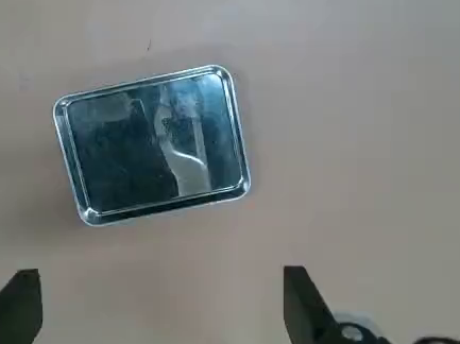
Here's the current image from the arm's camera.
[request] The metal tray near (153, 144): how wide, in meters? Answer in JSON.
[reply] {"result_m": 0.269}
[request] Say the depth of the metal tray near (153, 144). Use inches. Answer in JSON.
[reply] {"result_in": 24.2}
